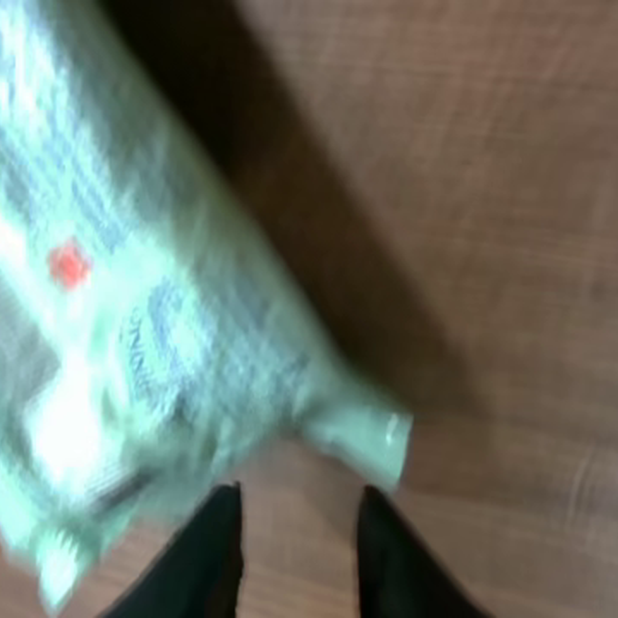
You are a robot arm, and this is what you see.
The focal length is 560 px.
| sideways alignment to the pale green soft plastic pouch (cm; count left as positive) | +3.0 |
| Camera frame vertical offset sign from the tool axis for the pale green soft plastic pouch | up |
